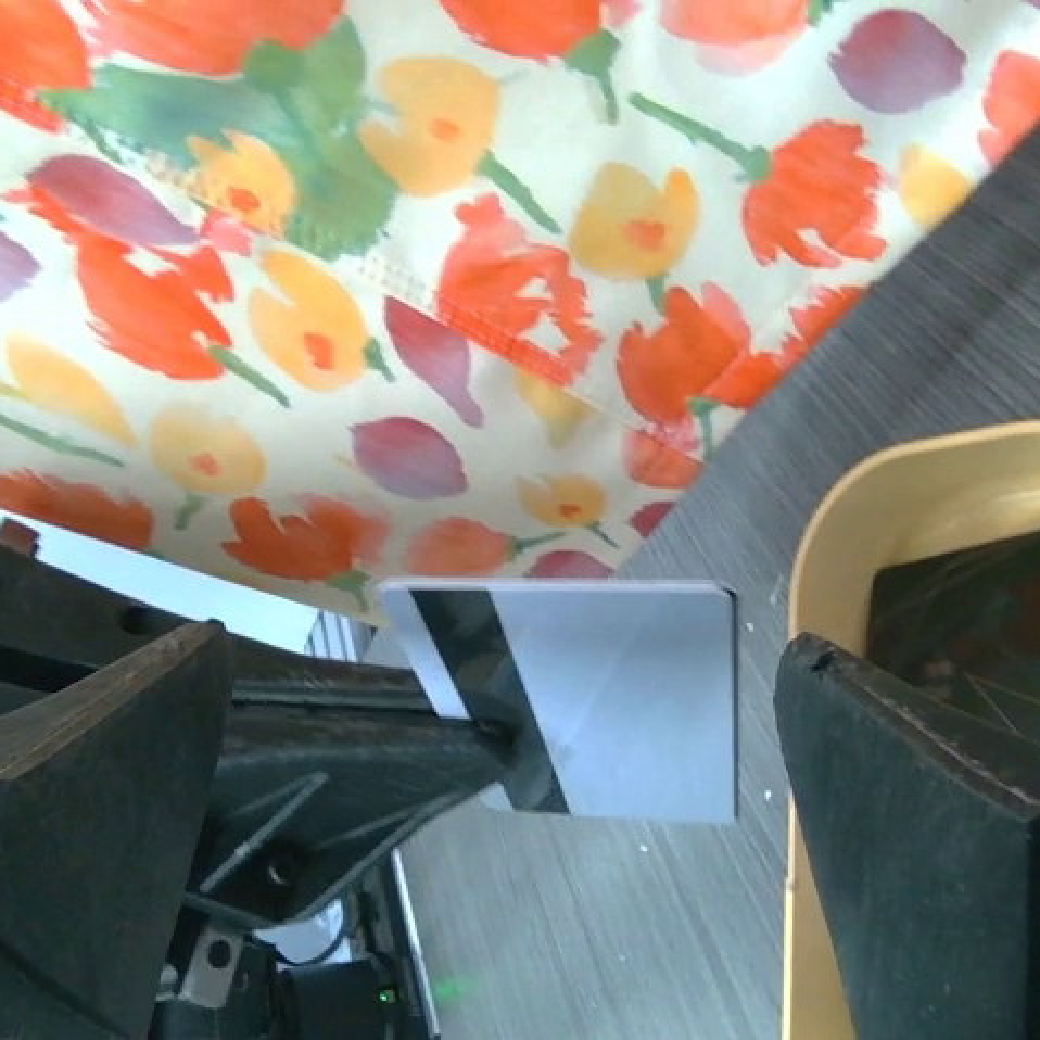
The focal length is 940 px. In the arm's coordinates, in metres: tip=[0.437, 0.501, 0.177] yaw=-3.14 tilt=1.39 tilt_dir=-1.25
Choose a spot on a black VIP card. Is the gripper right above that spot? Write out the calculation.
Black VIP card: pixel (1038, 626)
Spot straight below the gripper: (499, 644)
Gap right in the picture ≈ 0.011 m
Gap up in the picture ≈ 0.016 m
Picture right, in the arm's axes = (cos(yaw), sin(yaw)) = (cos(-3.14), sin(-3.14)) = (-1.000, -0.002)
Picture up, in the arm's axes = (-sin(yaw), cos(yaw)) = (0.002, -1.000)
Move = gap right × picture right + gap up × picture up = 0.011 × (-1.000, -0.002) + 0.016 × (0.002, -1.000) = (-0.011, -0.016) m
Target = tip + move = (0.437, 0.501) + (-0.011, -0.016) = (0.426, 0.485) m
Distance to move = √((-0.011)² + (-0.016)²) = 0.019 m
Lined up (within 0.02 m)? 0.019 < 0.02, so yes
